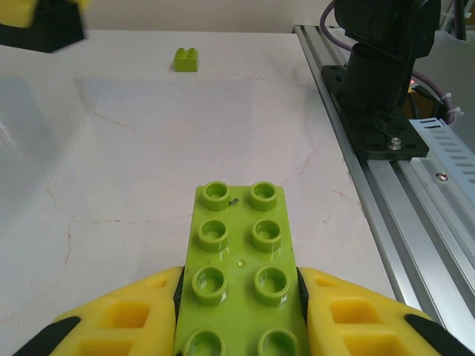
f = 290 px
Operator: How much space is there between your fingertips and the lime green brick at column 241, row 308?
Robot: ~0.022m
